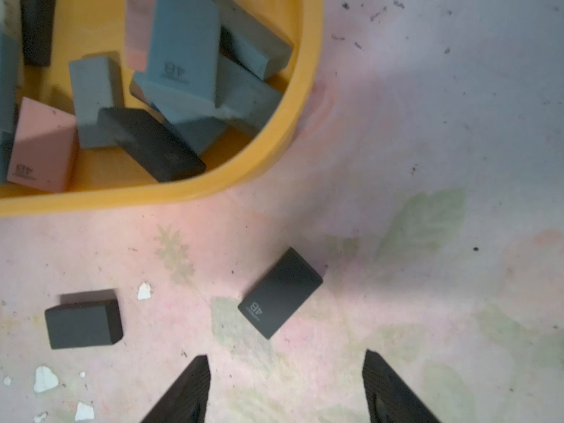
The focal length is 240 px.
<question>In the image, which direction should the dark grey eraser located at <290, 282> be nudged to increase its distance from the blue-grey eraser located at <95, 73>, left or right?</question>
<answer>right</answer>
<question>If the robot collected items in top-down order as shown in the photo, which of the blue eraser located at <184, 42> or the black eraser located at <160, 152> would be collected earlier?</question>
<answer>the blue eraser</answer>
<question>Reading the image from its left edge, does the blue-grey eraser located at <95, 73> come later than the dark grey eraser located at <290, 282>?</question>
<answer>no</answer>
